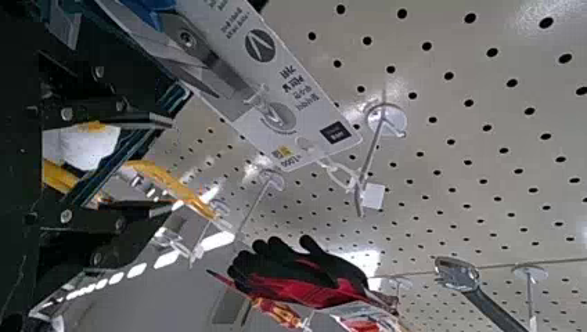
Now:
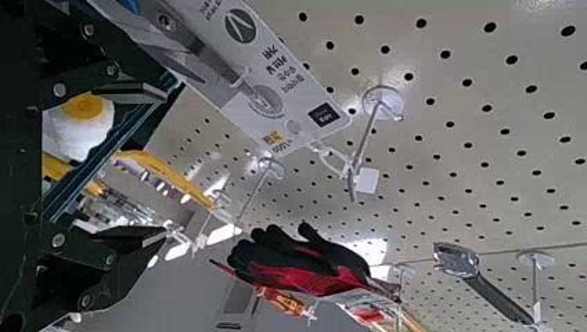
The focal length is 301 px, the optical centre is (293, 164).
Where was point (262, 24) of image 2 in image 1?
[281, 45]
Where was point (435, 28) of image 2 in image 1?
[440, 51]
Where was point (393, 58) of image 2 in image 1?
[398, 78]
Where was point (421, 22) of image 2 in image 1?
[427, 45]
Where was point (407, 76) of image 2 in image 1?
[411, 95]
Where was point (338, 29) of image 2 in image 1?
[346, 49]
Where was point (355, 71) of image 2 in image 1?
[360, 88]
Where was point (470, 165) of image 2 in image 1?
[468, 181]
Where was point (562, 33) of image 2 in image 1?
[559, 61]
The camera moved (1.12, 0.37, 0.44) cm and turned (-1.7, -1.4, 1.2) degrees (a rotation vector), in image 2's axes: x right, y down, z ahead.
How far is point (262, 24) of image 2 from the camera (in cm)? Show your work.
Match in image 1: (281, 45)
Lens distortion: small
Without the rotation = (281, 45) rotated by (1.7, 1.4, -1.2) degrees = (286, 35)
Shift in x = 286 - 262 = 24 px
Pixels from centre = 286 - 293 = -7 px
Depth = (focal length * move right - pixels from centre * move ahead) / shift = (301 * 1.12 - (-7) * 0.44) / 24 = (337.12 - (-3.08)) / 24 = 340.2 / 24 = 14.2 cm
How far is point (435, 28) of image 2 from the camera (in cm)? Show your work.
Match in image 1: (440, 51)
Lens distortion: small
Without the rotation = (440, 51) rotated by (1.7, 1.4, -1.2) degrees = (448, 36)
Shift in x = 448 - 435 = 13 px
Pixels from centre = 448 - 293 = 155 px
Depth = (focal length * move right - pixels from centre * move ahead) / shift = (301 * 1.12 - 155 * 0.44) / 13 = (337.12 - 68.2) / 13 = 268.92 / 13 = 20.7 cm
